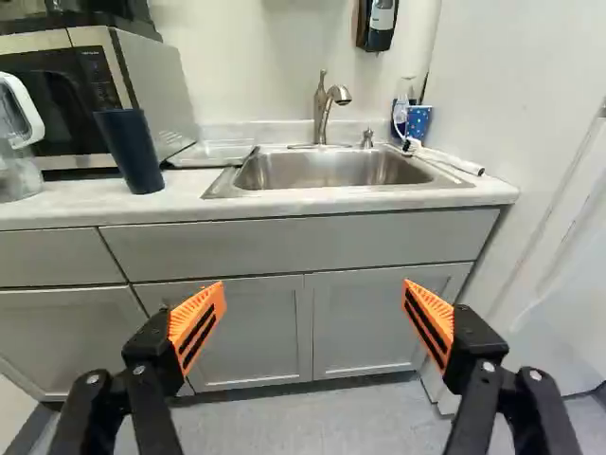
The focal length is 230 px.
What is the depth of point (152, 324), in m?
0.123
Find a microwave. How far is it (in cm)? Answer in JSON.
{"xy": [79, 71], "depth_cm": 47.4}
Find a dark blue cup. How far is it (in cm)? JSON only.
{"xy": [125, 130], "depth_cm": 44.2}
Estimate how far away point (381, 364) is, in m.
0.893
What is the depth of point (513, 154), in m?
0.533
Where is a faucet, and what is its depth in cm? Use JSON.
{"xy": [337, 94], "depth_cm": 66.9}
